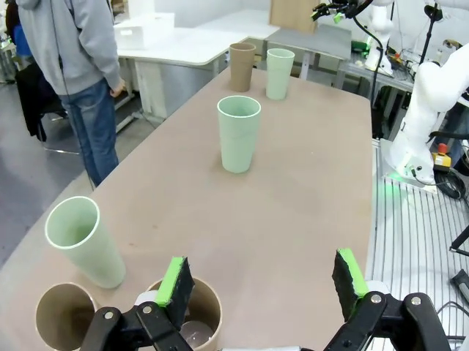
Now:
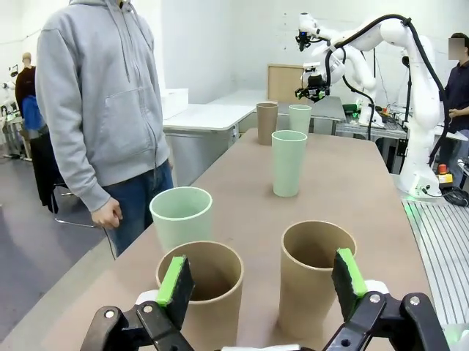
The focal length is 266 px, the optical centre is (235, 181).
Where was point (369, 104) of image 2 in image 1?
[378, 48]
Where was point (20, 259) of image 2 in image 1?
[10, 192]
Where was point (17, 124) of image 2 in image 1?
[11, 50]
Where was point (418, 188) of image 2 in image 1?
[407, 167]
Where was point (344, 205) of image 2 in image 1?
[299, 193]
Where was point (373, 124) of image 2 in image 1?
[380, 70]
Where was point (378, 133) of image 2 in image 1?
[384, 80]
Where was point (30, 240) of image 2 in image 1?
[19, 171]
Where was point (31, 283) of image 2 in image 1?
[19, 217]
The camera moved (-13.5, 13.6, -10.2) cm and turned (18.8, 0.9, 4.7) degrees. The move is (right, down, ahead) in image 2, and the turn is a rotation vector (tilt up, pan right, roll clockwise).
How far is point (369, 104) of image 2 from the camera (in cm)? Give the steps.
Match in image 1: (378, 48)
Lens distortion: too large to triangulate
Estimated depth ≈ 188.9 cm
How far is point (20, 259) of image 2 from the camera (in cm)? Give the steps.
Match in image 1: (10, 192)
Lens distortion: too large to triangulate
Estimated depth ≈ 157.6 cm
